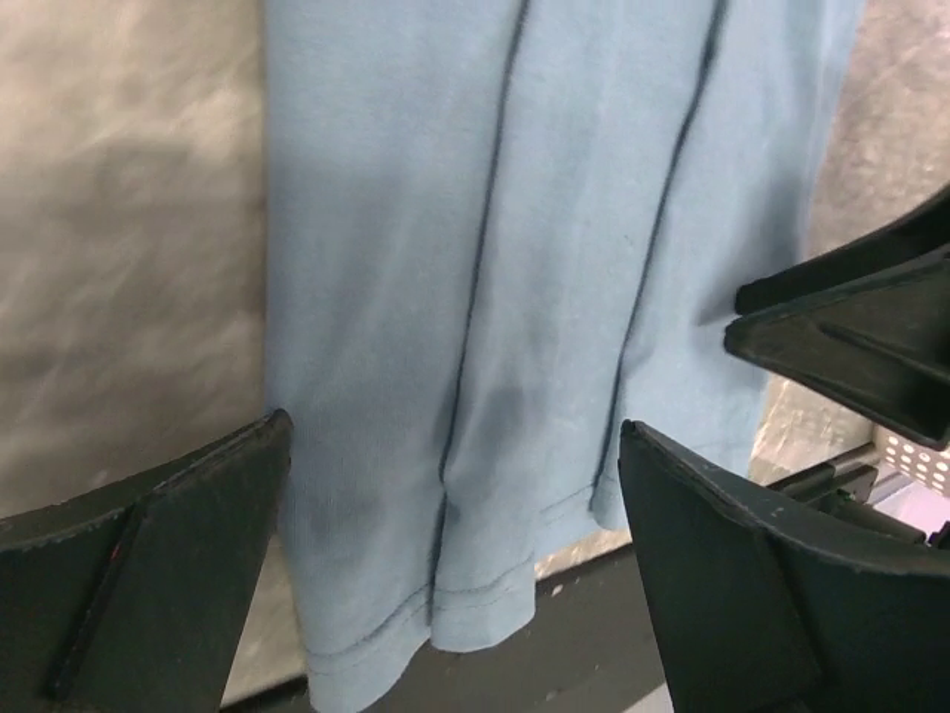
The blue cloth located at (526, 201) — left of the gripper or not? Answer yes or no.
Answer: no
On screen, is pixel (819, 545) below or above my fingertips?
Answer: below
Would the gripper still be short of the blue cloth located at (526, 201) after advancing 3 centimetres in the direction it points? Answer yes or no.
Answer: yes
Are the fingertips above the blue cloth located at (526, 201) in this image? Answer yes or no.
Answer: no
